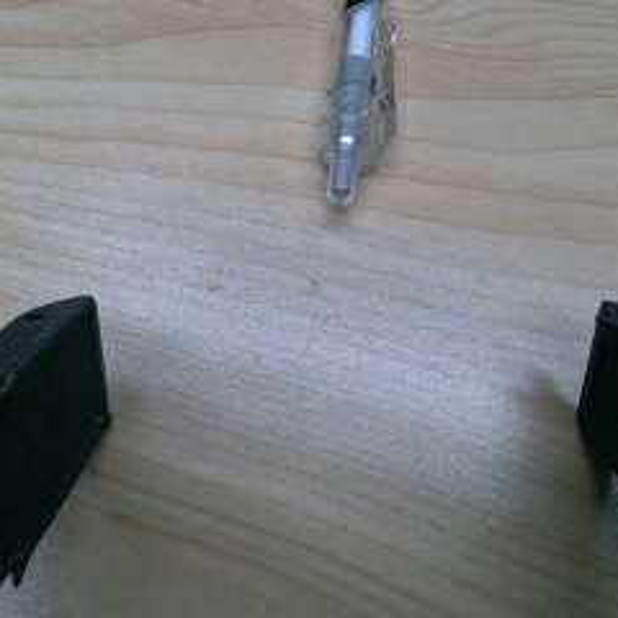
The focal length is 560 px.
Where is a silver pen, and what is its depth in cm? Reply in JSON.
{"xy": [361, 93], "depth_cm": 12.1}
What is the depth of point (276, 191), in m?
0.122
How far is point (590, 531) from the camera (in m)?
0.091
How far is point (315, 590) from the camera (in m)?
0.087
